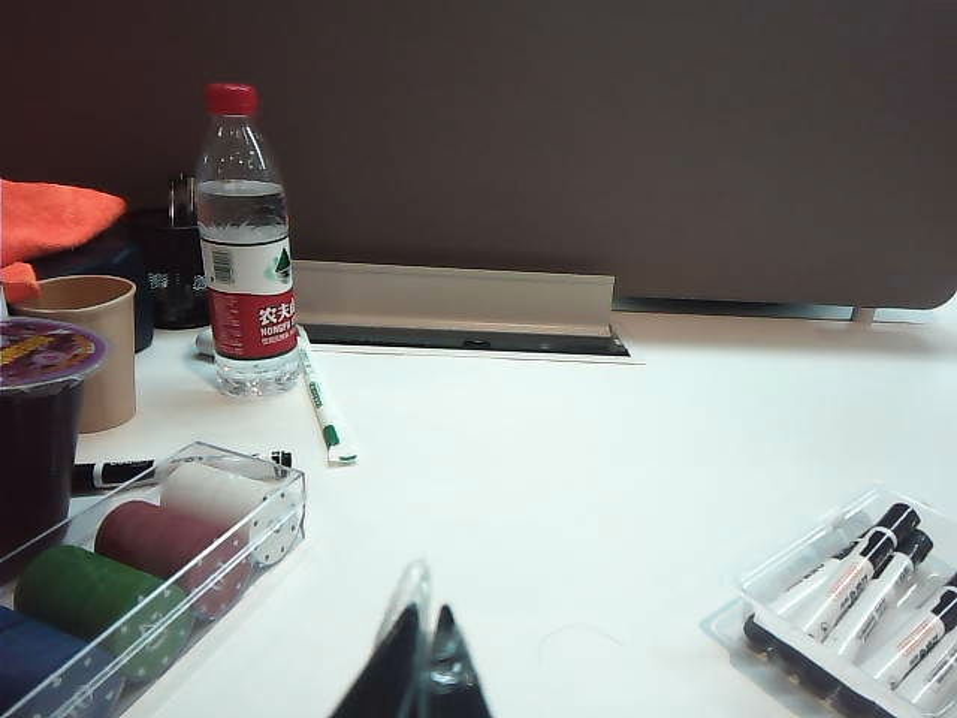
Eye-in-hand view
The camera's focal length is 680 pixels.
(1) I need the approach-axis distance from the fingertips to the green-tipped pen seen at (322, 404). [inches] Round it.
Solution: 14 inches ahead.
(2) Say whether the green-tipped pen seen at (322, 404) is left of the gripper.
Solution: yes
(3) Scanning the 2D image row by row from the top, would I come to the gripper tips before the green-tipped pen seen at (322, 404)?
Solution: No.
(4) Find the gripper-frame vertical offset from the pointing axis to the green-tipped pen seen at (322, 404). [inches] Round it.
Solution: Move the gripper 8 inches down.
